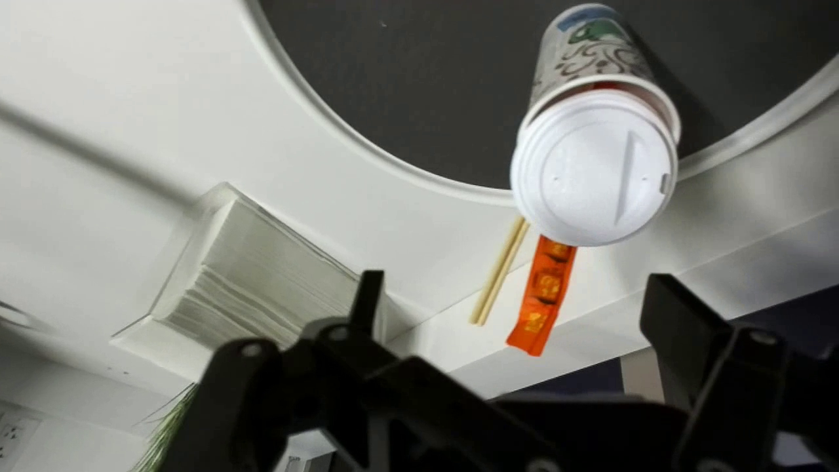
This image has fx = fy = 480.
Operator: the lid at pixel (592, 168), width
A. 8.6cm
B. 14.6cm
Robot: A
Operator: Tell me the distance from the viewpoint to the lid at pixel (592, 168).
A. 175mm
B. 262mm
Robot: B
